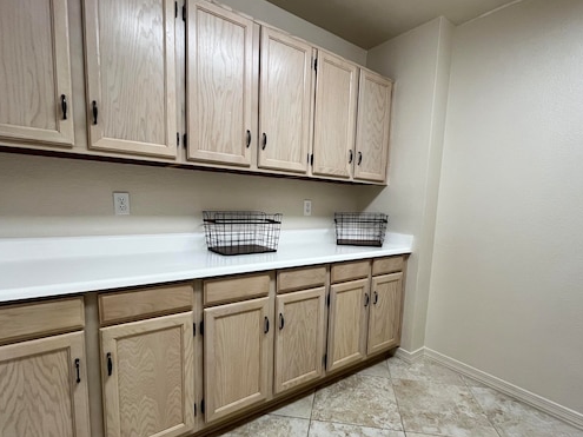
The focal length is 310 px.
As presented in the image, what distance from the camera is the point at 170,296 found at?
1.28 m

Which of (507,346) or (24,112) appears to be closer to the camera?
(24,112)

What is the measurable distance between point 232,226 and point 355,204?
3.90 feet

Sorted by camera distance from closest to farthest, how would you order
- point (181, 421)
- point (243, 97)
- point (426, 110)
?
point (181, 421)
point (243, 97)
point (426, 110)

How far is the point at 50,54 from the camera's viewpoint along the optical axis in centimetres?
124

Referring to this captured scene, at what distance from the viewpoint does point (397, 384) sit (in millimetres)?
1965

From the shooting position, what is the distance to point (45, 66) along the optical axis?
48.7 inches

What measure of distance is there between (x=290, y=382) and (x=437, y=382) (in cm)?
108

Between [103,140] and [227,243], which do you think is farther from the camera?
[227,243]

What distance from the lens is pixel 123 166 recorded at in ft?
5.42

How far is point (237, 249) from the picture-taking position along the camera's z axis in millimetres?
1873

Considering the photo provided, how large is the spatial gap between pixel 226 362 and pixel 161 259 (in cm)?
59

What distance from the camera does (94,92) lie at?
4.35 feet

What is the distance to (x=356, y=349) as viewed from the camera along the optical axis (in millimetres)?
2007

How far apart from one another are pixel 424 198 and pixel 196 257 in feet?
5.23

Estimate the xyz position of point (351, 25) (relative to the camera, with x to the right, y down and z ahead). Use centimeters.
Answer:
(44, -137, 232)

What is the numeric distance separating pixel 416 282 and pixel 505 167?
3.13ft

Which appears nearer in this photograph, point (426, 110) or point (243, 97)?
point (243, 97)

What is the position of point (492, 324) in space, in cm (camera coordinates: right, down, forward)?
(136, 72, 195)

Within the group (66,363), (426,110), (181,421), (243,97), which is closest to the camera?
(66,363)

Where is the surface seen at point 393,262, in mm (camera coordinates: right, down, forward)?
(746, 323, 2168)

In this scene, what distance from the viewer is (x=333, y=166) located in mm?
2102

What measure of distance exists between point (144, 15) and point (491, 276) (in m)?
2.39
